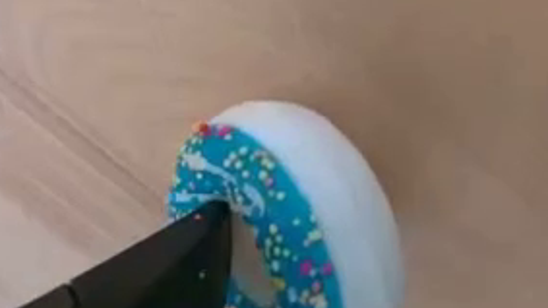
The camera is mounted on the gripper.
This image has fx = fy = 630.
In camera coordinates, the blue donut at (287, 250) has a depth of 4.1 inches.
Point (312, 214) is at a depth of 4.0 inches.
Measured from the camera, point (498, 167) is 4.5 inches away.
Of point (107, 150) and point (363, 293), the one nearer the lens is point (363, 293).
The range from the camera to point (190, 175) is 4.4 inches.
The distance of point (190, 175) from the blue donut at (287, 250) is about 0.9 inches.
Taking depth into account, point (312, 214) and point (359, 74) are 1.2 inches apart.
